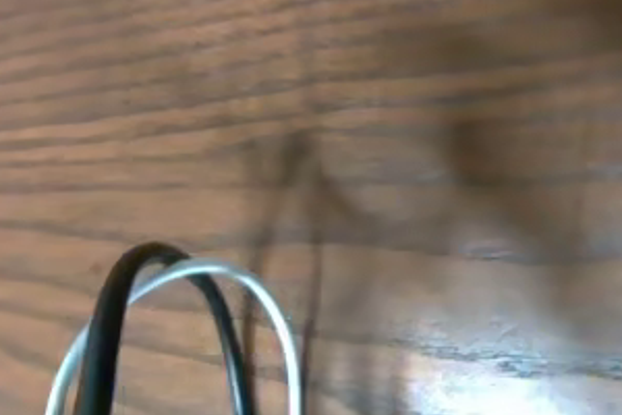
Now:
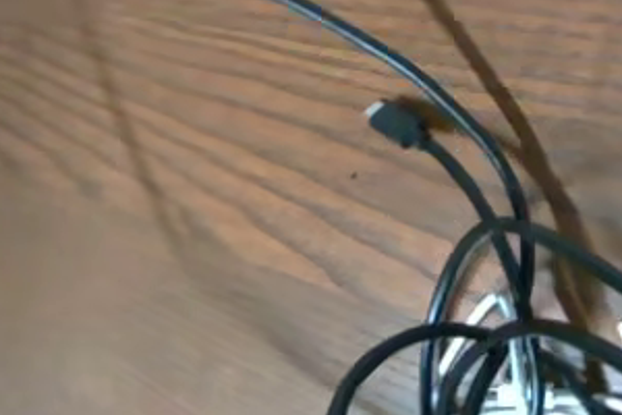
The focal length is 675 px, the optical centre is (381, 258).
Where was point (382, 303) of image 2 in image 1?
[174, 409]
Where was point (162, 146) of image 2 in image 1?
out of view
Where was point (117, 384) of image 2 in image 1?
out of view
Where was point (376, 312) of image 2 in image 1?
out of view
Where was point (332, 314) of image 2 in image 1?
out of view
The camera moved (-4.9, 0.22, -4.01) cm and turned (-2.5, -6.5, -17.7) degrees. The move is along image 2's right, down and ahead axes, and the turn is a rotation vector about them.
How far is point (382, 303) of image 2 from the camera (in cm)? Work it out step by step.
In image 1: (174, 409)
Lens distortion: small
Without the rotation = (174, 409) rotated by (2.5, 6.5, 17.7) degrees = (225, 319)
Parallax in x = 225 - 382 = -157 px
Pixels from centre = 225 - 381 = -156 px
Depth = (focal length × move right - pixels from centre × move ahead) / parallax = (675 × (-4.9) - (-156) × (-4.01)) / (-157) = (-3307.5 - 625.56) / (-157) = -3933.06 / (-157) = 25.1 cm
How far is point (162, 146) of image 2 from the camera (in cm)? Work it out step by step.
In image 1: out of view, so can't triangulate
Depth ≈ 31.4 cm
